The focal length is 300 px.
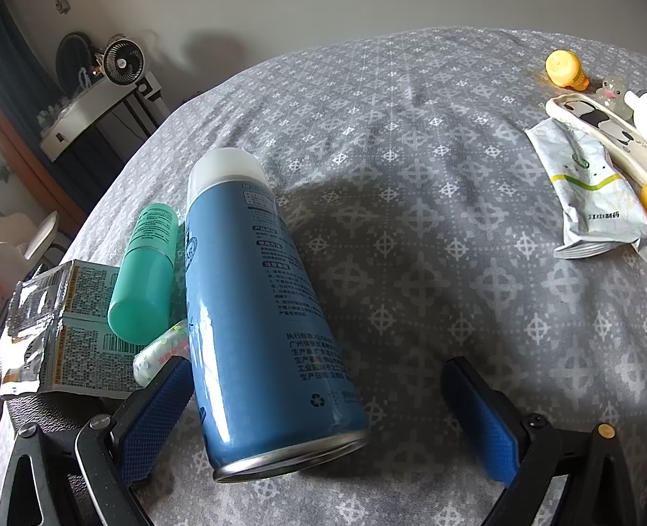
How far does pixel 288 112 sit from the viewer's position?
27.4 cm

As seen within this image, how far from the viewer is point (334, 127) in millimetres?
227

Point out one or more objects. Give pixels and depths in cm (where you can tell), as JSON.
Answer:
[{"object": "blue spray can", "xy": [256, 309], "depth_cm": 9.0}, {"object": "printed box", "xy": [76, 329], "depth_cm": 11.5}, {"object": "grey patterned cloth", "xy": [416, 221], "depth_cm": 14.6}, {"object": "fan", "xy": [123, 65], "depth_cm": 73.8}, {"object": "green bottle", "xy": [144, 270], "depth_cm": 13.4}, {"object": "foil packet", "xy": [595, 192]}]

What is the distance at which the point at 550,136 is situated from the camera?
12.8 centimetres

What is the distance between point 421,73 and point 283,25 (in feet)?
2.78

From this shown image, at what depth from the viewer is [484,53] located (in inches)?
9.73

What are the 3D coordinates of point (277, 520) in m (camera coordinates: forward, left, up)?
(0.079, 0.016, -0.095)

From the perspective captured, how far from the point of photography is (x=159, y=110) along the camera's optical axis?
0.96 meters

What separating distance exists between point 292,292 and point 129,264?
0.10 meters

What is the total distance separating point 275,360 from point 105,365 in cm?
10.7

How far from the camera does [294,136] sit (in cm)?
23.6

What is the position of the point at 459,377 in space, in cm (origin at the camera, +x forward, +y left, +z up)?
(8.6, -4.5, -3.7)

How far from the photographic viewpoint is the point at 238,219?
0.12 meters

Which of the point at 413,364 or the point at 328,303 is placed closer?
the point at 413,364

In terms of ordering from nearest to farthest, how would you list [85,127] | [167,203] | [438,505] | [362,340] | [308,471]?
[438,505], [308,471], [362,340], [167,203], [85,127]

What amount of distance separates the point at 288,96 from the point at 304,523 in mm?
364

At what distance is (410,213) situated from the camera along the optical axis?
0.15 m

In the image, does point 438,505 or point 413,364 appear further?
point 413,364
